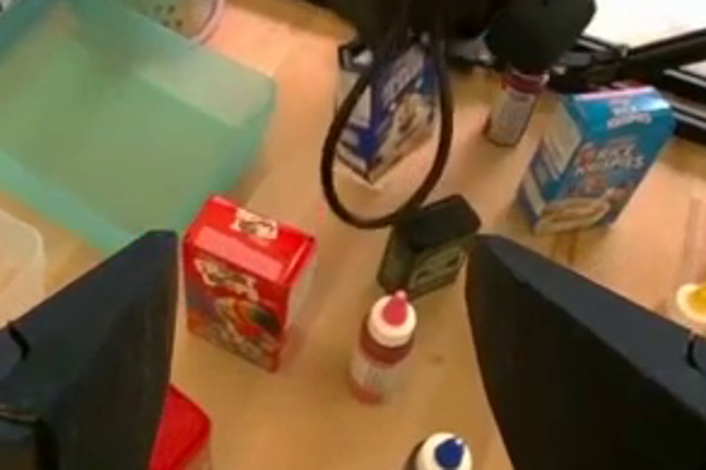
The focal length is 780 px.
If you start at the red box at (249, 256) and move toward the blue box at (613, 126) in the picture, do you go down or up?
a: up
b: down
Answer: a
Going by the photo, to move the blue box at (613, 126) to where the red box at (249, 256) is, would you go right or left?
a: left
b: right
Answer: a
